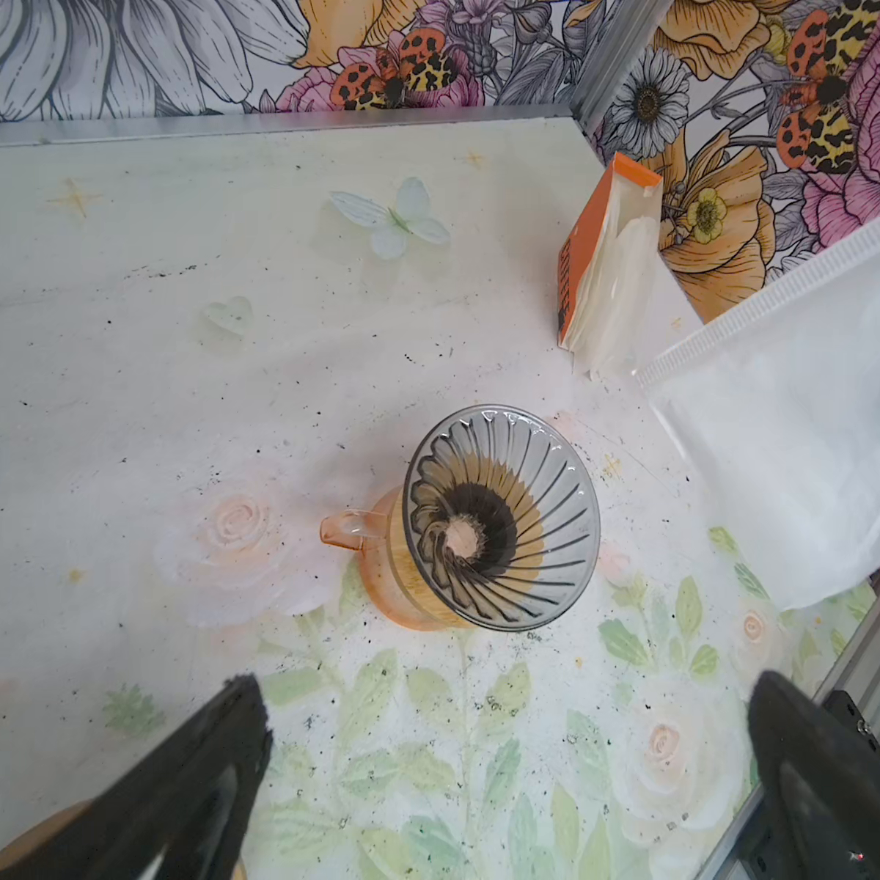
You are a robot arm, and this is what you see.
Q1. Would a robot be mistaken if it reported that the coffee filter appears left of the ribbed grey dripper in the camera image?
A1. yes

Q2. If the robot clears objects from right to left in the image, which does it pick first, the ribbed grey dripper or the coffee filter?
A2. the coffee filter

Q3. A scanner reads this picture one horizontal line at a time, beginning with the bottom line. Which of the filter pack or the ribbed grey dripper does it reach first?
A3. the ribbed grey dripper

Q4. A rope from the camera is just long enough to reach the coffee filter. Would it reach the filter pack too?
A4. no

